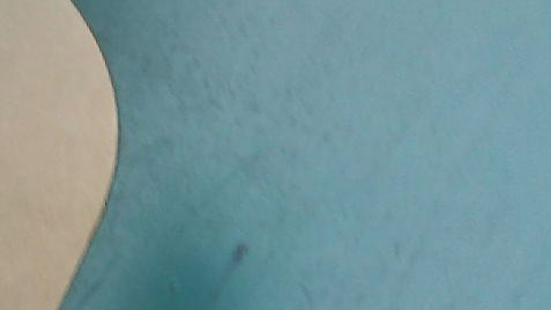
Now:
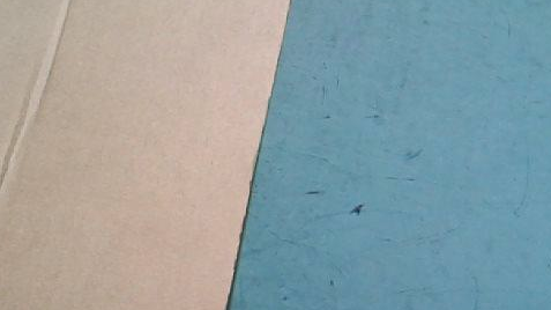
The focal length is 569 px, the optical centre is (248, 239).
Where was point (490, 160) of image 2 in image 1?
out of view
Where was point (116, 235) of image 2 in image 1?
out of view
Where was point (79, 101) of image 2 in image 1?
out of view
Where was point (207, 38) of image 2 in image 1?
out of view
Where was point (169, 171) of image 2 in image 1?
out of view
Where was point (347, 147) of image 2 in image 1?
out of view
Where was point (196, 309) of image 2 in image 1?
out of view
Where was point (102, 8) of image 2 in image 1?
out of view
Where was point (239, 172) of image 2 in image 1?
out of view
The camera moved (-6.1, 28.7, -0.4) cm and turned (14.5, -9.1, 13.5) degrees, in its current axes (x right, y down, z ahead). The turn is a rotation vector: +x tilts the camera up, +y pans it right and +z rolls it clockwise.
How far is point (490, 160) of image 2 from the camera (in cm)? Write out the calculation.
Match in image 1: out of view, so can't triangulate
Estimated depth ≈ 23.5 cm
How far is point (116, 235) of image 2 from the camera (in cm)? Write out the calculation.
Match in image 1: out of view, so can't triangulate
Estimated depth ≈ 23.1 cm
